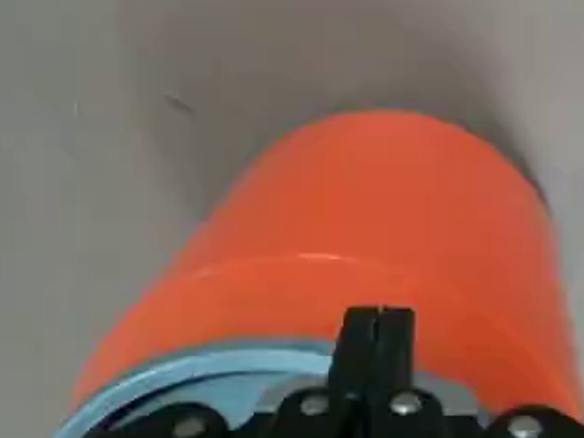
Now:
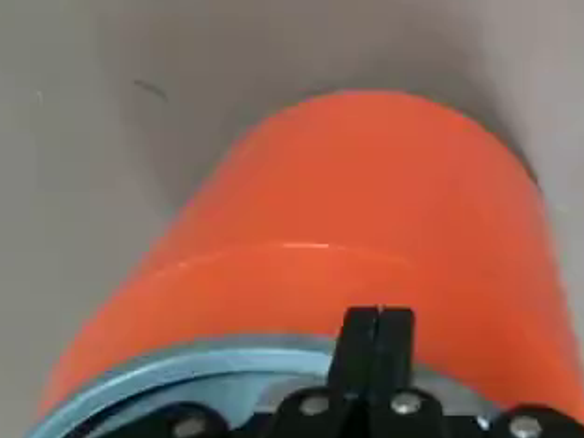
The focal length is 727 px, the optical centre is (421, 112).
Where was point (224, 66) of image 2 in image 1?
[247, 84]
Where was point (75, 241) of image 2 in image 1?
[104, 250]
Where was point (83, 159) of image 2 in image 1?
[112, 172]
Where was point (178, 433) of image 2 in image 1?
on the gripper
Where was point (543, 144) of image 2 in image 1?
[551, 161]
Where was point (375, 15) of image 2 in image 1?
[390, 37]
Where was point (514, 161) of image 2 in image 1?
[521, 177]
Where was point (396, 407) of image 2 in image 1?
on the gripper
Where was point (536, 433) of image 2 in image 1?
on the gripper
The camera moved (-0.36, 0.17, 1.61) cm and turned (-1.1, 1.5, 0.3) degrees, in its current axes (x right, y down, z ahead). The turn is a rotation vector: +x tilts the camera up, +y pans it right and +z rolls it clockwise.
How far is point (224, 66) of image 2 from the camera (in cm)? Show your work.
Match in image 1: (247, 84)
Lens distortion: small
Without the rotation = (247, 84) rotated by (1.1, -1.5, -0.3) degrees = (226, 71)
Disparity in y = 71 - 66 = 5 px, too small to triangulate
Estimated depth ~ 35.1 cm
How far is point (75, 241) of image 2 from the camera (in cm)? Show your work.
Match in image 1: (104, 250)
Lens distortion: small
Without the rotation = (104, 250) rotated by (1.1, -1.5, -0.3) degrees = (83, 239)
Disparity in x = 83 - 75 = 8 px, too small to triangulate
Estimated depth ~ 38.0 cm
